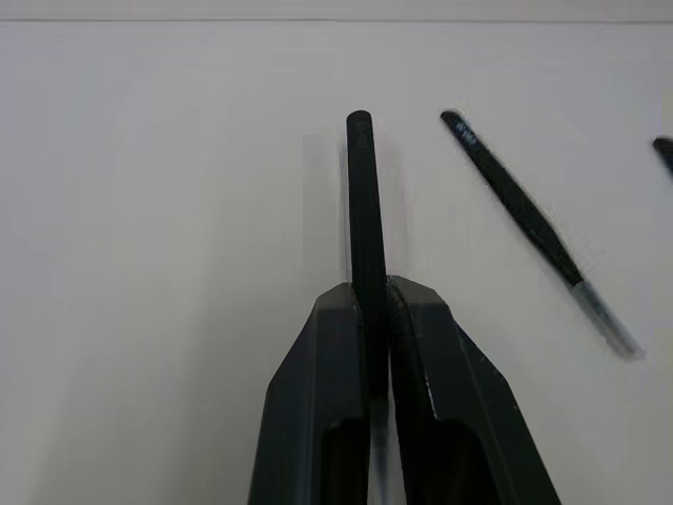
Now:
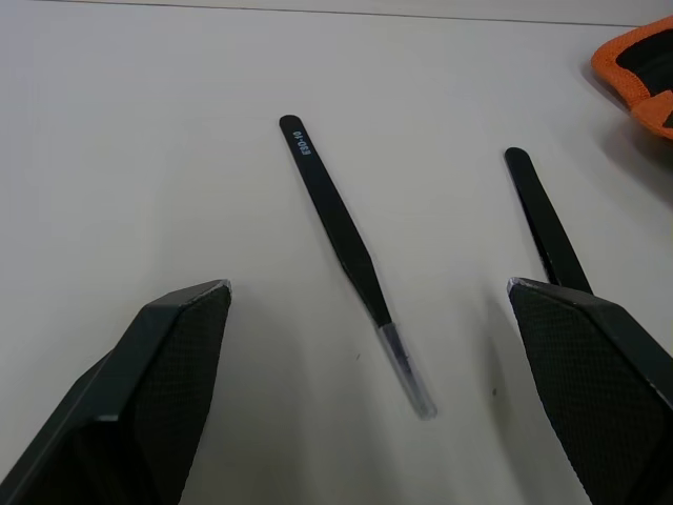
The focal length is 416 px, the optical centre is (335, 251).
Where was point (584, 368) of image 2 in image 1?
on the gripper
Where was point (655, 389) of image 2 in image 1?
on the gripper
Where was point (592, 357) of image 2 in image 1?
on the gripper
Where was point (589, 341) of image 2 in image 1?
on the gripper
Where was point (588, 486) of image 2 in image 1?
on the gripper
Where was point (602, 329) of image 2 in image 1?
on the gripper
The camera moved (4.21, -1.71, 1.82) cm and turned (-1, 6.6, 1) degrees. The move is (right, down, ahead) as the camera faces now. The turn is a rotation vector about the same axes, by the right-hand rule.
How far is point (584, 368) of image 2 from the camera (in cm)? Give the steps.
In image 1: it moves with the camera, so can't triangulate
Depth ~ 7.0 cm
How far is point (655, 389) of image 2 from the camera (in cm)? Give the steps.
In image 1: it moves with the camera, so can't triangulate
Depth ~ 5.6 cm
